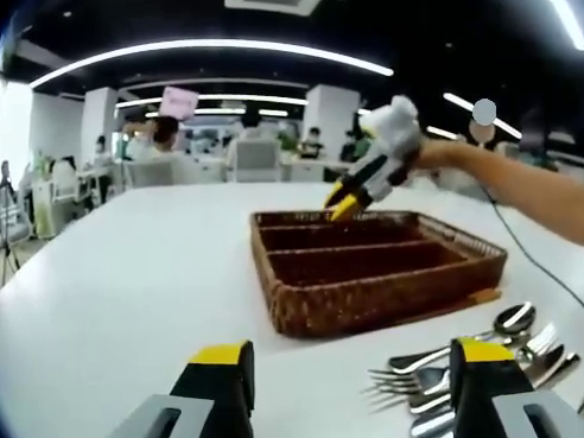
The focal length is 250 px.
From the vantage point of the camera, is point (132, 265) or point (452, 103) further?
point (452, 103)

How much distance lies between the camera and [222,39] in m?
2.816

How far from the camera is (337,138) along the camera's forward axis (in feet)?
13.128

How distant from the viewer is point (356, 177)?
1.265 ft

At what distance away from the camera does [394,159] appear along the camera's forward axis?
0.334 meters

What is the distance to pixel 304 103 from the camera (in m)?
4.440

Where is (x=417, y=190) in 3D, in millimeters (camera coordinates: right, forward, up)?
(674, 1242, 165)

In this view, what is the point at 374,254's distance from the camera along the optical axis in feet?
0.987

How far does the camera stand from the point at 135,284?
26.4cm

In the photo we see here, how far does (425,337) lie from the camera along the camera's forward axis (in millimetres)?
193

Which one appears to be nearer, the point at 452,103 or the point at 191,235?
the point at 191,235

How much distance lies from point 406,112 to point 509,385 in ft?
1.093

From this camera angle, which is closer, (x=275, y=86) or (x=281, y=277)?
(x=281, y=277)

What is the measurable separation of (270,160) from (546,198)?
2166 mm

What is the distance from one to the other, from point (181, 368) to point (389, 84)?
15.474 feet

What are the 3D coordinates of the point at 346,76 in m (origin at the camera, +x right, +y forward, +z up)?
(0.851, 3.919, 2.573)

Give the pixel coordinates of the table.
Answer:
(113, 289)

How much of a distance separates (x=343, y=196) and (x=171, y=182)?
62.80 inches
